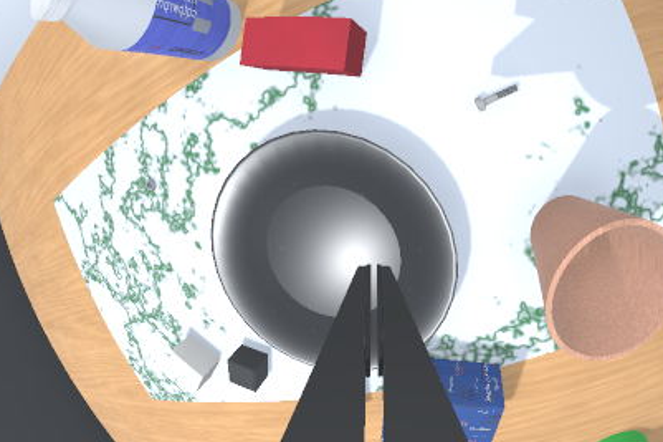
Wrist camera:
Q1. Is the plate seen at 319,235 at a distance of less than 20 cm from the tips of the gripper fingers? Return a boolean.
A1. true

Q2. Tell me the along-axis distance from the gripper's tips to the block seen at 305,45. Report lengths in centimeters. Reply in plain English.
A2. 13.5 cm from the fingertips.

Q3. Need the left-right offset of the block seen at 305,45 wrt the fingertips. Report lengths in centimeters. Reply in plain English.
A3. Estimate: 4.1 cm to the left.

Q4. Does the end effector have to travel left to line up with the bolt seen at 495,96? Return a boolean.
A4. false

